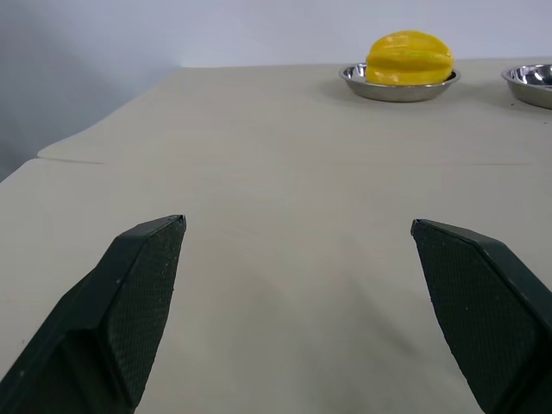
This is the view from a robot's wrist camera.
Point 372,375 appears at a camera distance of 12 cm.
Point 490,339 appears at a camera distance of 7 cm.
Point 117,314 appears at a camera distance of 6 cm.
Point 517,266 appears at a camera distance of 7 cm.
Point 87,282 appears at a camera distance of 6 cm.
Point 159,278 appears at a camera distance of 8 cm.
